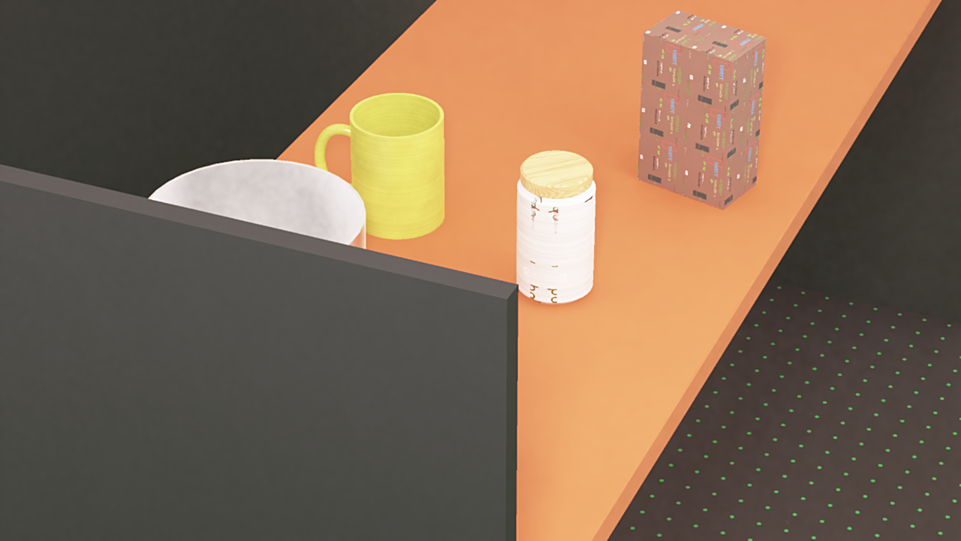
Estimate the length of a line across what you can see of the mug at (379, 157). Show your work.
Physical size ≈ 13.8 cm
Endpoints: (379, 95), (379, 237)
Apparent size = 237 - 95 = 142 px
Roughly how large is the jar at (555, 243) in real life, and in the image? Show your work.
Physical size ≈ 14.0 cm
Endpoints: (554, 304), (557, 151)
Apparent size = √((557 - 554)² + (304 - 151)²) = 153 px
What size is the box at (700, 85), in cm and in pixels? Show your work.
Physical size ≈ 17.7 cm
Endpoints: (693, 198), (705, 19)
Apparent size = √((705 - 693)² + (198 - 19)²) = 179 px
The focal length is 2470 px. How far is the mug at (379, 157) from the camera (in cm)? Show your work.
Depth = focal length × physical size / apparent size = 2470 × 13.8 / 142 = 240.0 cm
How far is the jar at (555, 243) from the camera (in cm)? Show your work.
Depth = focal length × physical size / apparent size = 2470 × 14.0 / 153 = 226.0 cm
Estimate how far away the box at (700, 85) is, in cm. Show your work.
Depth = focal length × physical size / apparent size = 2470 × 17.7 / 179 = 244.2 cm
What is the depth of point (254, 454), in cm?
179.7
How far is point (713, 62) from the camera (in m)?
2.339
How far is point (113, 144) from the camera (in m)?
2.923
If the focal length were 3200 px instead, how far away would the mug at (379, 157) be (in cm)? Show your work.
Depth = focal length × physical size / apparent size = 3200 × 13.8 / 142 = 311.0 cm
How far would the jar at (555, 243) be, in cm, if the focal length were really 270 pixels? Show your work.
Depth = focal length × physical size / apparent size = 270 × 14.0 / 153 = 24.7 cm
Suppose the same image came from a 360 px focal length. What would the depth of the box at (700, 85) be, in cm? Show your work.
Depth = focal length × physical size / apparent size = 360 × 17.7 / 179 = 35.6 cm
